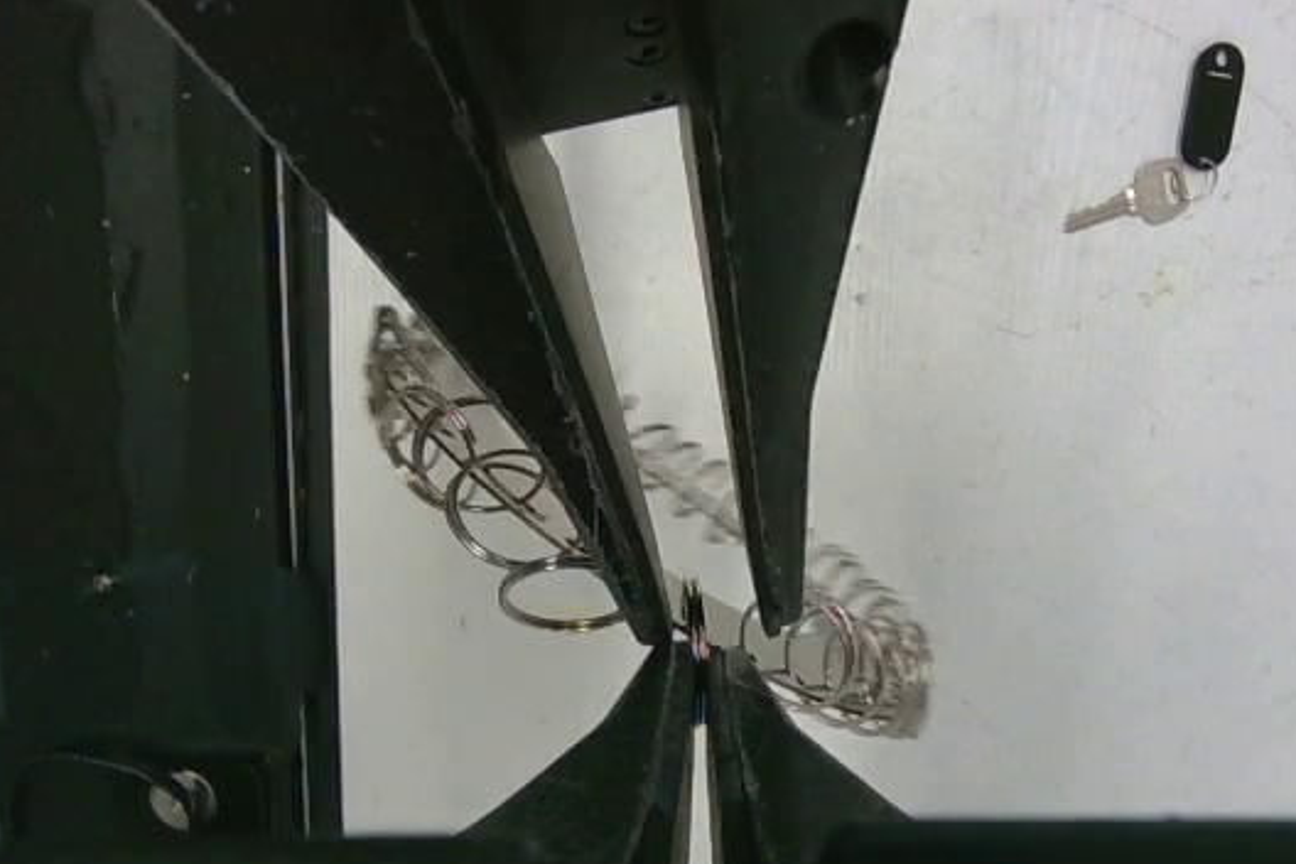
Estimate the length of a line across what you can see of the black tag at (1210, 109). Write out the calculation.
Physical size ≈ 5.0 cm
Edges: (1199, 168), (1224, 43)
Apparent size = sqrt((1224 - 1199)^2 + (168 - 43)^2) = 127 px
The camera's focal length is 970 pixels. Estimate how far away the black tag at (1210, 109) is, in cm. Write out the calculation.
Depth = focal length * physical size / apparent size = 970 * 5.0 / 127 = 38.2 cm
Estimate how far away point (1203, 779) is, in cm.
46.5
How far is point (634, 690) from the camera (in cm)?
12.1
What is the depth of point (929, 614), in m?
0.441
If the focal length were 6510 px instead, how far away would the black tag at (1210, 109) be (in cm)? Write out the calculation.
Depth = focal length * physical size / apparent size = 6510 * 5.0 / 127 = 256.3 cm
